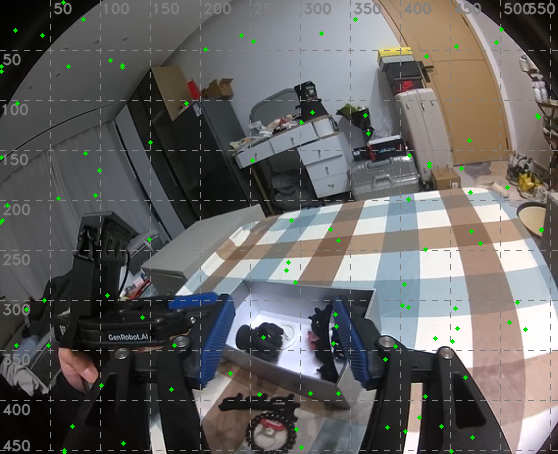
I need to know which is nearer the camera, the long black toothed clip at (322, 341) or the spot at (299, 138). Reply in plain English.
The closer one is the long black toothed clip at (322, 341).
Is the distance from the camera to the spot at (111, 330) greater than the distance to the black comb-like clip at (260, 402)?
no
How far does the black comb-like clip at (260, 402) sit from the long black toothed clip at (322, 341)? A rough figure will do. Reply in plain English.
Somewhere around 0.1m.
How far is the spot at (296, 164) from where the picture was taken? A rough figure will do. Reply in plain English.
Roughly 2.1m.
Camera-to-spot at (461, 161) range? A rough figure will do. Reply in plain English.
I'd say 1.4m.
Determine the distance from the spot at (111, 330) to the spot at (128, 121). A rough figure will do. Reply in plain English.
About 3.4m apart.
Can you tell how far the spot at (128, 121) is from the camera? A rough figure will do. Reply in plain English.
Somewhere near 2.1m.
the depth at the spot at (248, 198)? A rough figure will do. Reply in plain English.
2.1m or so.
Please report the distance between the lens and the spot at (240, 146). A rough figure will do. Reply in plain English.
Looks like 1.9m.
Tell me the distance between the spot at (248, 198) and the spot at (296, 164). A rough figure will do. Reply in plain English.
0.6m
